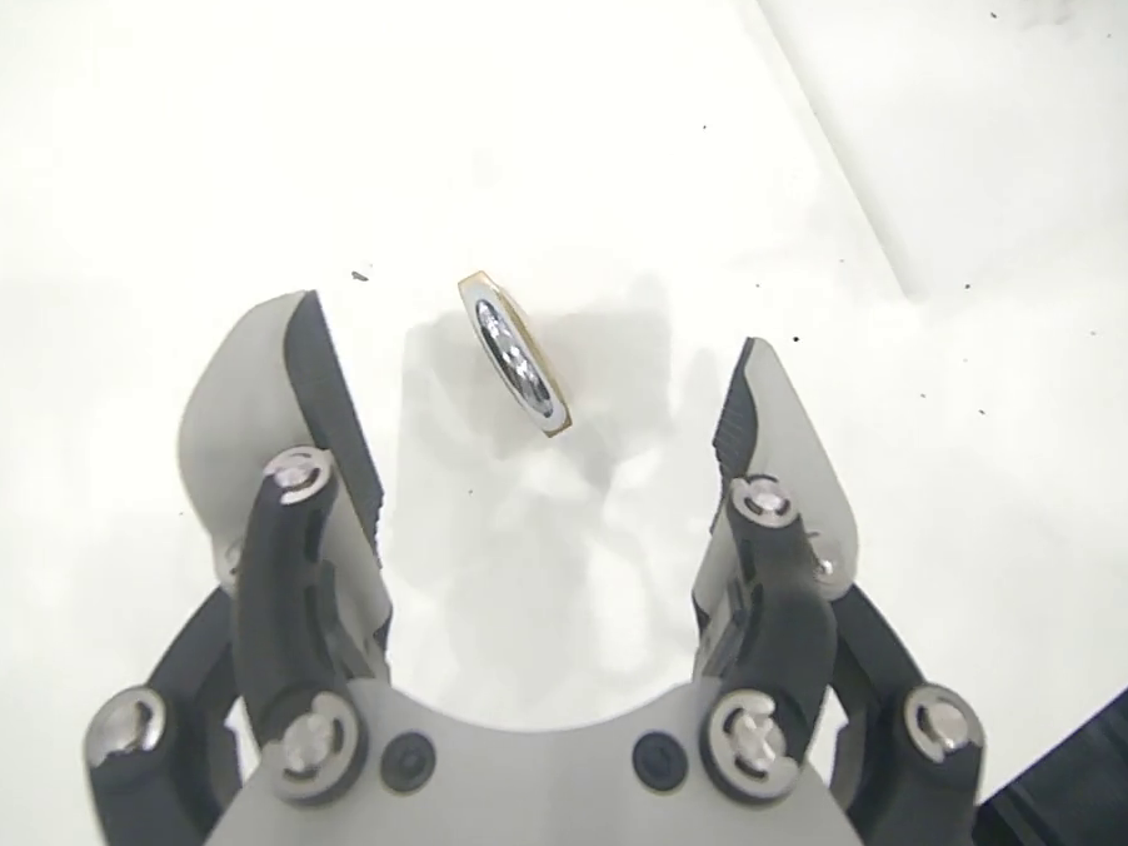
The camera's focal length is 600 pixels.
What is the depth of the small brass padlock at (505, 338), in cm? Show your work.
Real span ≈ 4.6 cm
Edges: (473, 275), (554, 433)
Span in the image = √((554 − 473)² + (433 − 275)²) = 178 px
Depth = focal length × real span / span in the image = 600 × 4.6 / 178 = 15.5 cm
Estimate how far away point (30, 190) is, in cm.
17.7
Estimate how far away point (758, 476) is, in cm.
8.3
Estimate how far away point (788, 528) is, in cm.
8.0
